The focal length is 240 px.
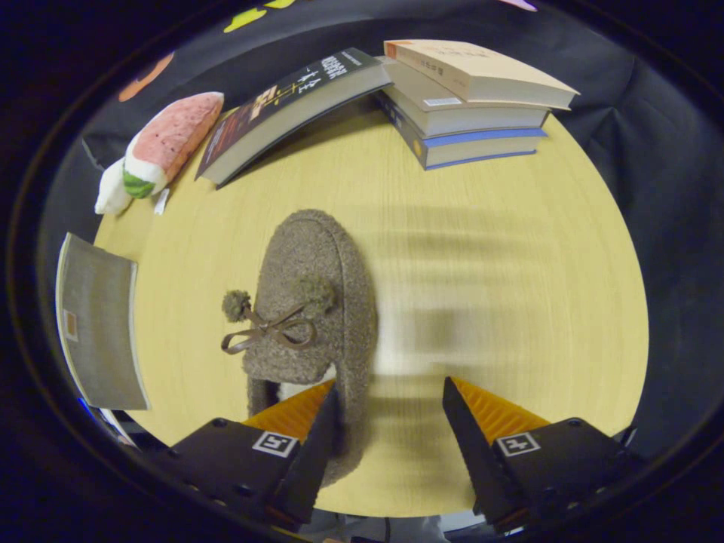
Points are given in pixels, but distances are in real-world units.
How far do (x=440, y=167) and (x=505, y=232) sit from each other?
0.341 feet

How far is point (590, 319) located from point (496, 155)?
0.742 ft

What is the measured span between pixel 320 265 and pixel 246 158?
0.217 metres

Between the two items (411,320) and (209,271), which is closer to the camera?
(411,320)

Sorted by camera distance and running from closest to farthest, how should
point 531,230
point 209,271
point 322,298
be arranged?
point 322,298, point 531,230, point 209,271

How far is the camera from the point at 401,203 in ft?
0.712

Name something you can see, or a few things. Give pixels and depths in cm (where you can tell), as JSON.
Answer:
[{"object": "watermelon-slice plush", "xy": [159, 151]}, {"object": "dark book", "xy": [291, 113], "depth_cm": 19.8}, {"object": "round wooden table", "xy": [517, 302], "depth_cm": 16.9}]

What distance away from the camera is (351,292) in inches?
5.76

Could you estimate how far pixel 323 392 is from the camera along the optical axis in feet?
0.404

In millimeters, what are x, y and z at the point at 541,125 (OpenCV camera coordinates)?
(193, -200, 170)

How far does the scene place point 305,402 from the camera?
110 millimetres

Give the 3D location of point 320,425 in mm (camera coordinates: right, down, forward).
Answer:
(-23, 79, 88)

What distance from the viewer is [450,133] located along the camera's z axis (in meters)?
0.186

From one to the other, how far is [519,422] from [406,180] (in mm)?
241

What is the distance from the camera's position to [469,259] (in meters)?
0.189

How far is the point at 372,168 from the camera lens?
9.35 inches

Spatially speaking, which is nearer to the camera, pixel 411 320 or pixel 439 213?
pixel 411 320

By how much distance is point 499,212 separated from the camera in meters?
0.198
